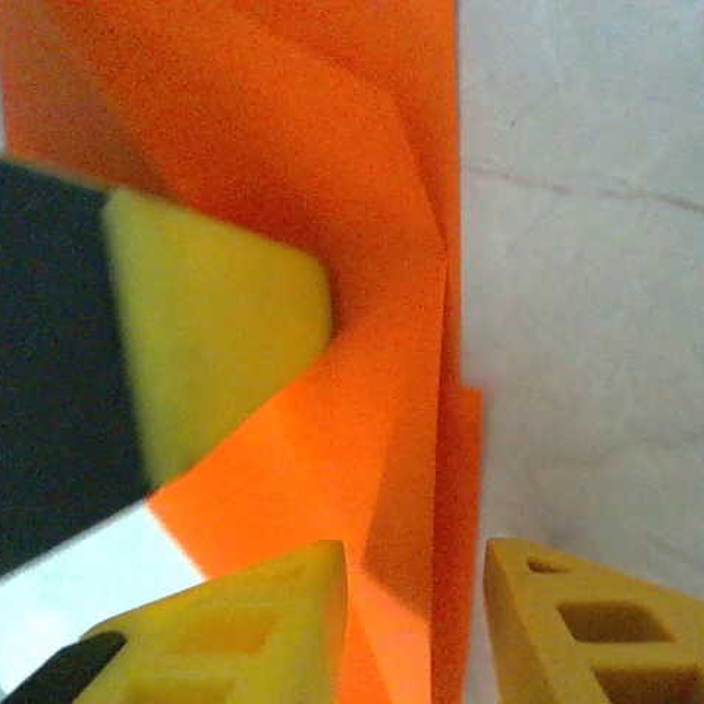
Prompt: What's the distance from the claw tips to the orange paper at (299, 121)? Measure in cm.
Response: 7.4 cm

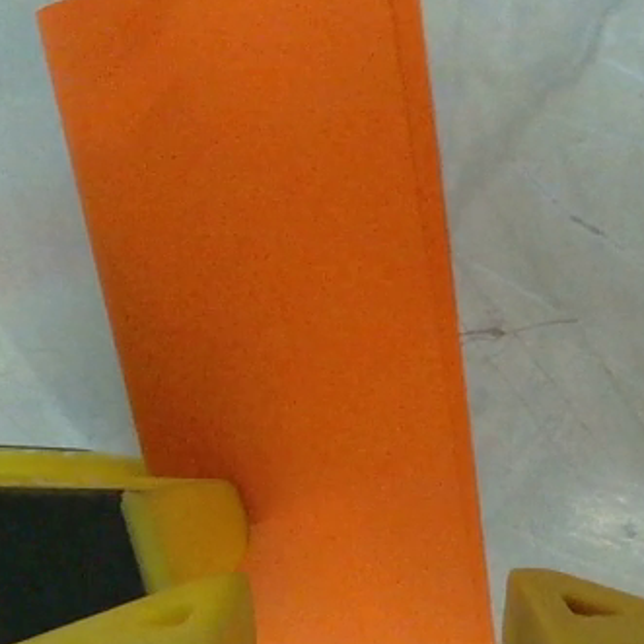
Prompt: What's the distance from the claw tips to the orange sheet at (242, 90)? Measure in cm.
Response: 9.9 cm

